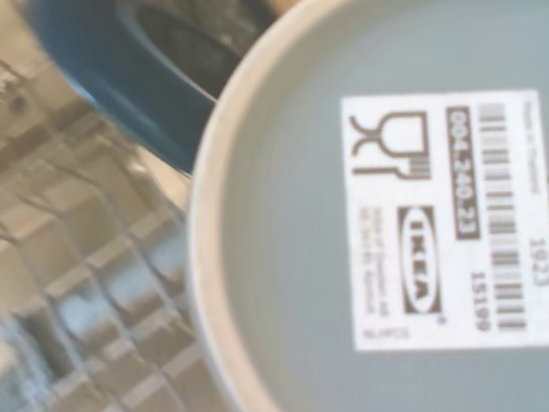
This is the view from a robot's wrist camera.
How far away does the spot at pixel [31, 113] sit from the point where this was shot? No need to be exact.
76 centimeters.

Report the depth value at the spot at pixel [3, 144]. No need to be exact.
Close to 76 centimeters.

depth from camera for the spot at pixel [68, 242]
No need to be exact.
75 centimeters from the camera.

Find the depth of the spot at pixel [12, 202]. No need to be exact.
76 centimeters, roughly.

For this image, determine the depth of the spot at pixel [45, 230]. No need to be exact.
About 76 centimeters.

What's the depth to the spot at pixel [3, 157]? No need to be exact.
Roughly 77 centimeters from the viewpoint.

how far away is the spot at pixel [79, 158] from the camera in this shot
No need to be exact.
77 centimeters from the camera.

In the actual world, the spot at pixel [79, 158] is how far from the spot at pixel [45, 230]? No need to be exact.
About 8 centimeters.

